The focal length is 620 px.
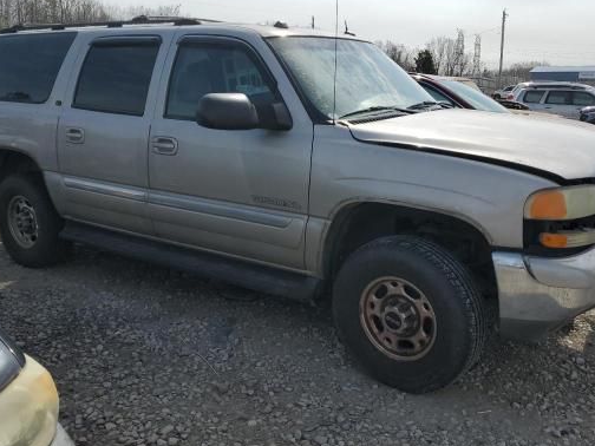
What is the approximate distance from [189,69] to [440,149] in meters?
1.89

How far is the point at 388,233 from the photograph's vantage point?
367cm

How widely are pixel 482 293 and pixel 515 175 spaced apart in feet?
2.80

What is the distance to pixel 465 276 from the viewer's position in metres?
3.09

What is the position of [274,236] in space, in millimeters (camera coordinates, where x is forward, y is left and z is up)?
(3690, 137, -80)

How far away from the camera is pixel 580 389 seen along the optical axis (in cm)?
338

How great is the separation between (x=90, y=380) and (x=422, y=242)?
1978mm

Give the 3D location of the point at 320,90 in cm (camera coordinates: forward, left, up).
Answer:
(369, -14, 80)

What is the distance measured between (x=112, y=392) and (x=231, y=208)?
126 centimetres

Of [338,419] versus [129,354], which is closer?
[338,419]

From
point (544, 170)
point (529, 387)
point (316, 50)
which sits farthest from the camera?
point (316, 50)

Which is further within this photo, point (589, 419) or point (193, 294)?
point (193, 294)

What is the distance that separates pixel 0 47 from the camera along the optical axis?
17.5 ft

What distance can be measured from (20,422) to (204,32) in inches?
119

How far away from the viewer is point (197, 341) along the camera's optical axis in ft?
12.9

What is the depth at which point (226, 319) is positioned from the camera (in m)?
4.27

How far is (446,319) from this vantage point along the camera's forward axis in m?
3.06

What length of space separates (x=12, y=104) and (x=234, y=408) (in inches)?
131

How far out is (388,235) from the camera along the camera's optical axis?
11.8 feet

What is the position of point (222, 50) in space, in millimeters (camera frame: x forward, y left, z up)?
(3985, 484, 1118)

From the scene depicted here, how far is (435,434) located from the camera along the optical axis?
301cm

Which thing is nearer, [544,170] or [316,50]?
[544,170]

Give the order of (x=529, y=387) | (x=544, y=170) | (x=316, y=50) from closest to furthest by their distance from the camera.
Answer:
(x=544, y=170) → (x=529, y=387) → (x=316, y=50)
